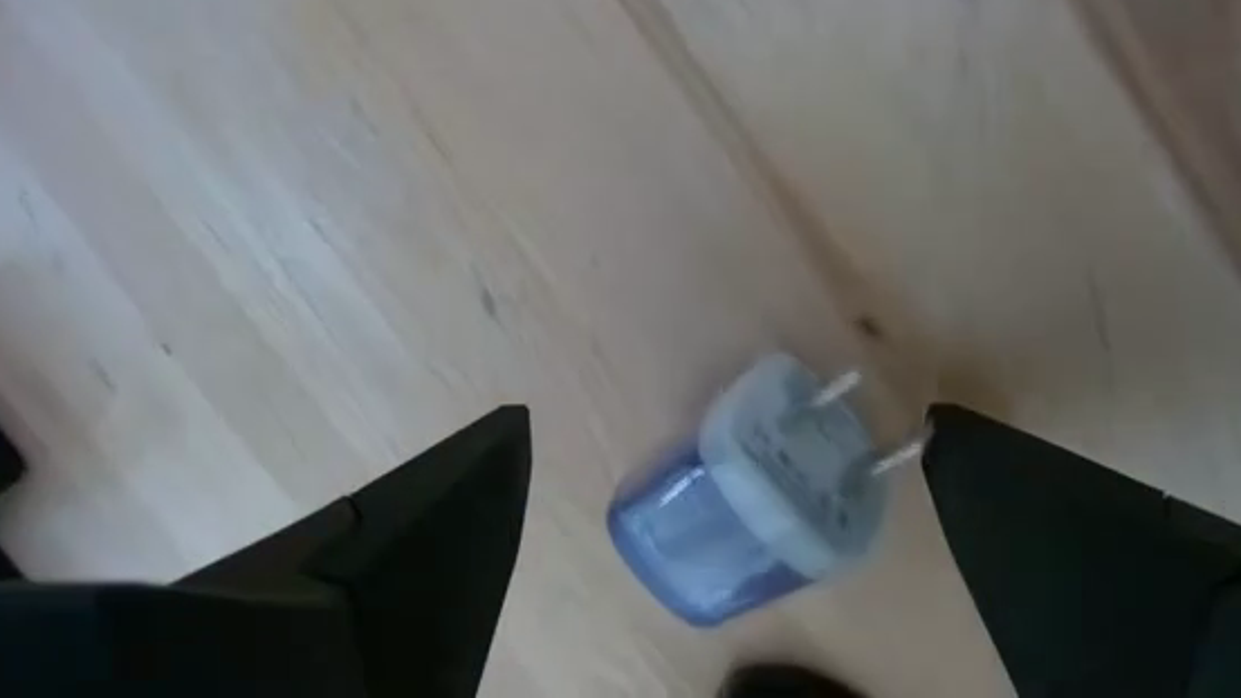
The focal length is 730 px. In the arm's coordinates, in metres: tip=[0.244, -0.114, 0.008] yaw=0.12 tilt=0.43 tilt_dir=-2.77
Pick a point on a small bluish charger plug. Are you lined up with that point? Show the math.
Small bluish charger plug: at (752, 494)
Going straight down, the gripper lands at: (723, 429)
Offset right in the picture ≈ 0.008 m
Offset up in the picture ≈ 0.002 m
Picture right, in the arm's axes = (cos(yaw), sin(yaw)) = (cos(0.12), sin(0.12)) = (0.993, 0.120)
Picture up, in the arm's axes = (-sin(yaw), cos(yaw)) = (-0.120, 0.993)
Move = offset right * picture right + offset up * picture up = 0.008 * (0.993, 0.120) + 0.002 * (-0.120, 0.993) = (0.008, 0.003) m
Goal = tip + move = (0.244, -0.114) + (0.008, 0.003) = (0.252, -0.111) m
Length of the move = sqrt(0.008^2 + 0.003^2) = 0.009 m
Lined up (within 0.02 m)? 0.009 < 0.02, so yes
